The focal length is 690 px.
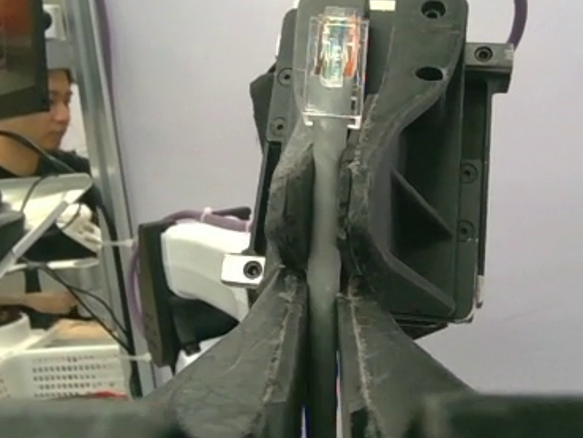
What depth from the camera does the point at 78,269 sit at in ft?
2.57

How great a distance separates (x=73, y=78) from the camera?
0.73 meters

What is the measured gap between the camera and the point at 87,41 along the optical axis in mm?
720

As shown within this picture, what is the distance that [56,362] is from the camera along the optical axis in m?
1.14

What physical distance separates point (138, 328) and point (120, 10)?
0.34 m

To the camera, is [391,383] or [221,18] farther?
[221,18]

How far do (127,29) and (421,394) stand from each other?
2.339 ft

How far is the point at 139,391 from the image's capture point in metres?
0.80

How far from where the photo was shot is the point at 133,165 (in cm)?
76.1

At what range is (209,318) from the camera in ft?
1.84

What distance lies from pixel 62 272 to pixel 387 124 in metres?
0.69

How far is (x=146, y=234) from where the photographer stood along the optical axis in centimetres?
56.3

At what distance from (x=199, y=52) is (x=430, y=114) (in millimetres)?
554

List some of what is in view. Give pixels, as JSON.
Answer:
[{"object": "plug", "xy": [334, 65]}, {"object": "grey cable", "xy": [323, 231]}]

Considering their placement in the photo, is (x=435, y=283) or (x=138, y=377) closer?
(x=435, y=283)

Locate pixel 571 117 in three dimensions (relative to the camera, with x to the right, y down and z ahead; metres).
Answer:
(0.277, -0.100, 0.655)

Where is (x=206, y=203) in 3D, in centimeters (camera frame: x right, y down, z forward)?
(-9.1, -1.7, 75.2)
